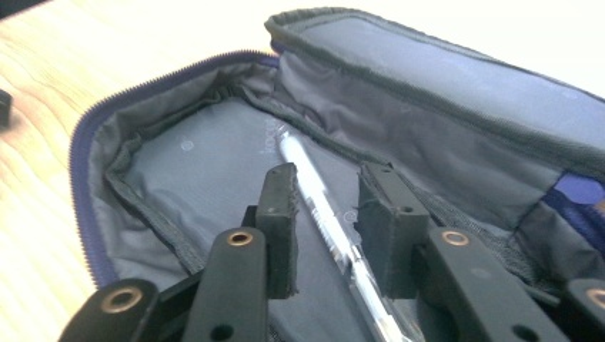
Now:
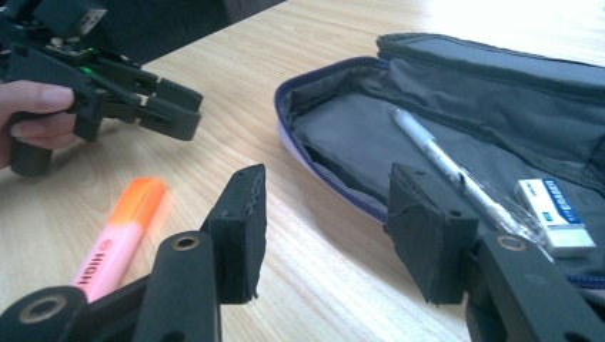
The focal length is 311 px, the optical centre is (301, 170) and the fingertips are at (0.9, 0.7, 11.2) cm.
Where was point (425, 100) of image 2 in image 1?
[323, 116]
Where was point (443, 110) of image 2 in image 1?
[344, 132]
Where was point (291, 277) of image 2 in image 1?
out of view
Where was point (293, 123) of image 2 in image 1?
[130, 157]
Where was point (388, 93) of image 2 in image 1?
[277, 103]
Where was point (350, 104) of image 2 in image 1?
[222, 121]
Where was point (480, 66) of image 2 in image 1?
[388, 79]
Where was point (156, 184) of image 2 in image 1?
out of view
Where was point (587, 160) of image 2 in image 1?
[513, 227]
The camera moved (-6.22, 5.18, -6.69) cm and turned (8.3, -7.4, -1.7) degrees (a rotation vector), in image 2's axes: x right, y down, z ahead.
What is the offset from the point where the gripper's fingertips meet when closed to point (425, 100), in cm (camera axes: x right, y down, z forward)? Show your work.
Match in image 1: (323, 116)
Lens distortion: small
With the camera's turn undone = (323, 116) rotated by (-8.3, 7.4, 1.7) degrees = (364, 162)
Shift in y = 162 − 100 = 62 px
Pixels from centre = 162 − 170 = -8 px
Depth = (focal length × move down − pixels from centre × move ahead) / shift = (311 × 5.18 − (-8) × (-6.69)) / 62 = (1610.98 − 53.52) / 62 = 1557.46 / 62 = 25.1 cm
Right of the camera = (x − centre x) × depth / focal length = (425 − 301) × 25.1 / 311 = 10.0 cm
Down from the camera = (y − centre y) × depth / focal length = (100 − 170) × 25.1 / 311 = -5.6 cm
Offset = (right, down, depth) − fingertips = (10.0, -5.6, 25.1) − (0.9, 0.7, 11.2) = (9.1, -6.3, 13.9) cm
Would closing now pinch that exact spot? no
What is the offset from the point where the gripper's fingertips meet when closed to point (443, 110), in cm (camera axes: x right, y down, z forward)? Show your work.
Match in image 1: (344, 132)
Lens distortion: small
With the camera's turn undone = (344, 132) rotated by (-8.3, 7.4, 1.7) degrees = (386, 179)
Shift in y = 179 − 110 = 69 px
Pixels from centre = 179 − 170 = 9 px
Depth = (focal length × move down − pixels from centre × move ahead) / shift = (311 × 5.18 − 9 × (-6.69)) / 69 = (1610.98 − (-60.21)) / 69 = 1671.19 / 69 = 24.2 cm
Right of the camera = (x − centre x) × depth / focal length = (443 − 301) × 24.2 / 311 = 11.0 cm
Down from the camera = (y − centre y) × depth / focal length = (110 − 170) × 24.2 / 311 = -4.7 cm
Offset = (right, down, depth) − fingertips = (11.0, -4.7, 24.2) − (0.9, 0.7, 11.2) = (10.1, -5.4, 13.0) cm
Would closing now pinch that exact spot? no
